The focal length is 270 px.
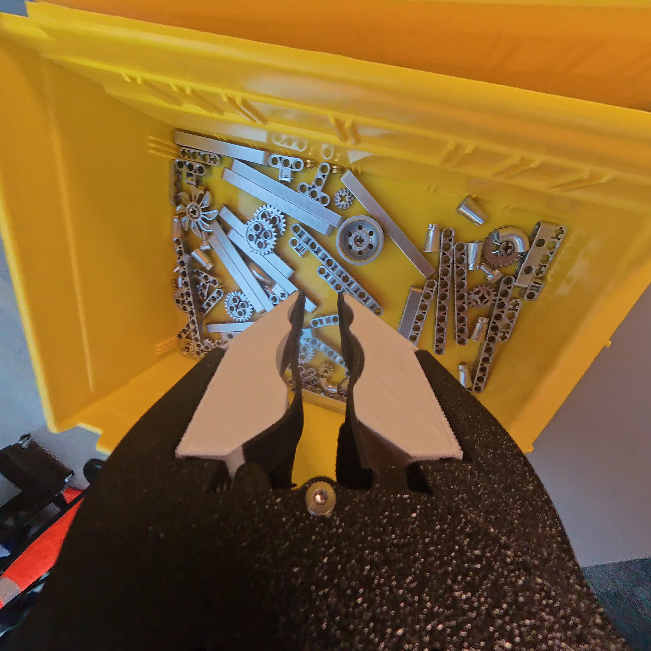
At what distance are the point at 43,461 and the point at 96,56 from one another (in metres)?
2.363

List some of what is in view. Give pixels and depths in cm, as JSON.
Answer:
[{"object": "big yellow bin", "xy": [88, 246], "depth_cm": 16.1}, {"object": "round wheel hub", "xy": [359, 240], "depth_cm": 18.1}]

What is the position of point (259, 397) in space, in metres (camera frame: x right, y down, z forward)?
(-0.019, 0.020, 0.078)

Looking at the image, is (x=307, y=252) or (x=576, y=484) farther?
(x=576, y=484)

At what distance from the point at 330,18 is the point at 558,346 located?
17.5cm

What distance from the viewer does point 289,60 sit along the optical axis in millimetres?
82

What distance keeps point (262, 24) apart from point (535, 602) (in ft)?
0.529

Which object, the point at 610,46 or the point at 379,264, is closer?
the point at 610,46

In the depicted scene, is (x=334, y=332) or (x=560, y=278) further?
(x=334, y=332)

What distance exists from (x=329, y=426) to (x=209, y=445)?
0.567 feet

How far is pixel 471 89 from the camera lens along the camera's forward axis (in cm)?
7.5

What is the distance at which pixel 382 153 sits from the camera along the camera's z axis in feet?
0.425

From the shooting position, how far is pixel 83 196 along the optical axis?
0.493 ft

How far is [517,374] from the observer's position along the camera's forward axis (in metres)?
0.172

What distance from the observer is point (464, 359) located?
201mm

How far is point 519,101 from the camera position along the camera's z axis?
7.3cm

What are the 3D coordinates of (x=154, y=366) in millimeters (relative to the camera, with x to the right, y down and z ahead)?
(-150, 36, 240)

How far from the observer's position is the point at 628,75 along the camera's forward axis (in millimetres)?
93
